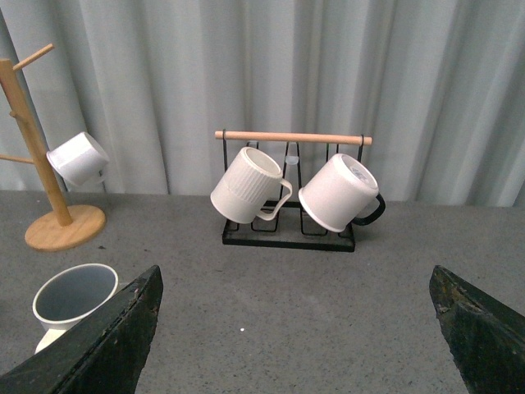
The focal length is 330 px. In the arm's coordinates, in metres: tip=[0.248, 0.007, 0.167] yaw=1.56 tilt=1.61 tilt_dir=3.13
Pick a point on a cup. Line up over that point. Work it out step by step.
Cup: at (248, 182)
Going straight down, the gripper lands: below the picture
Gap right in the picture ~ -0.033 m
Gap up in the picture ~ 0.356 m
Picture right, in the arm's axes = (cos(yaw), sin(yaw)) = (cos(1.56), sin(1.56)) = (0.011, 1.000)
Picture up, in the arm's axes = (-sin(yaw), cos(yaw)) = (-1.000, 0.011)
Move = gap right * picture right + gap up * picture up = -0.033 * (0.011, 1.000) + 0.356 * (-1.000, 0.011) = (-0.356, -0.029) m
New position = tip + move = (0.248, 0.007) + (-0.356, -0.029) = (-0.108, -0.022) m
Length of the move = sqrt((-0.356)**2 + (-0.029)**2) = 0.357 m
Lined up before the move (within 0.02 m)? 0.357 >= 0.02, so no
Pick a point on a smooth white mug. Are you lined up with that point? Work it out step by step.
Smooth white mug: at (343, 186)
Going straight down, the gripper lands: below the picture
Gap right in the picture ~ 0.099 m
Gap up in the picture ~ 0.334 m
Picture right, in the arm's axes = (cos(yaw), sin(yaw)) = (cos(1.56), sin(1.56)) = (0.011, 1.000)
Picture up, in the arm's axes = (-sin(yaw), cos(yaw)) = (-1.000, 0.011)
Move = gap right * picture right + gap up * picture up = 0.099 * (0.011, 1.000) + 0.334 * (-1.000, 0.011) = (-0.333, 0.103) m
New position = tip + move = (0.248, 0.007) + (-0.333, 0.103) = (-0.085, 0.110) m
Length of the move = sqrt((-0.333)**2 + 0.103**2) = 0.349 m
Lined up (within 0.02 m)? 0.349 >= 0.02, so no
